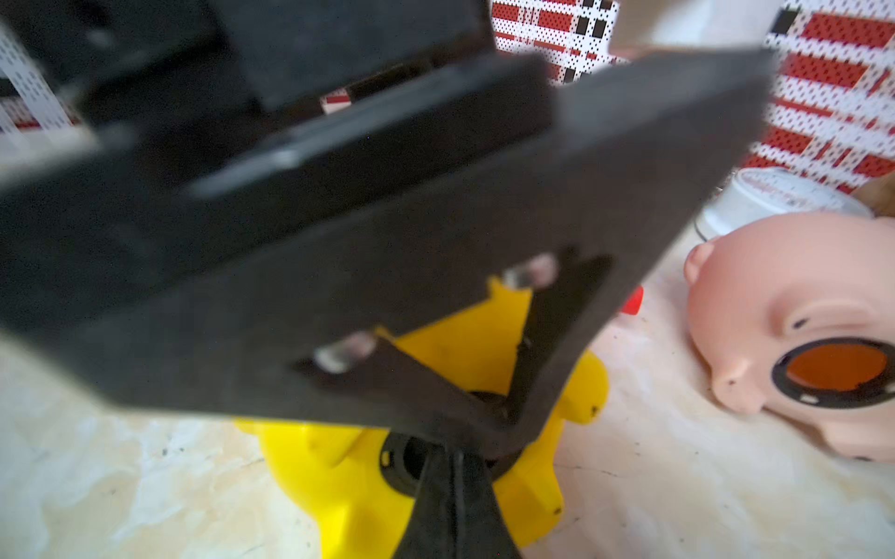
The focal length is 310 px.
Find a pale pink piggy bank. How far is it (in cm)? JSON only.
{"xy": [790, 305], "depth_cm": 13.6}
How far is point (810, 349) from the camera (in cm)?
15.3
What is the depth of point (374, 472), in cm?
9.3
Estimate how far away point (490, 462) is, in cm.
9.7
